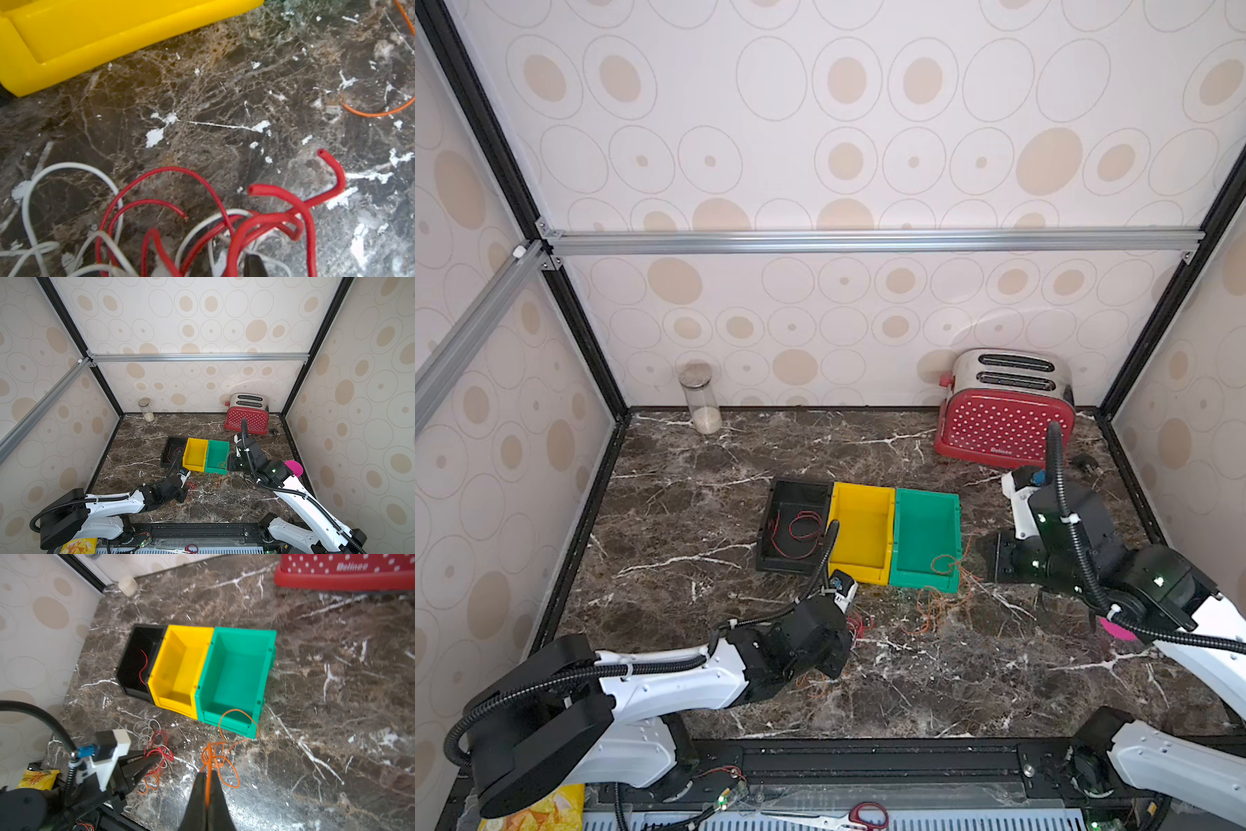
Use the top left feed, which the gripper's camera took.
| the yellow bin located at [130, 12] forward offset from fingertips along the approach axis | 5.8cm. |
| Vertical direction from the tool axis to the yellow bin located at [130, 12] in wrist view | Up. |
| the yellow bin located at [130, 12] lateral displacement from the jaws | Left by 4.0cm. |
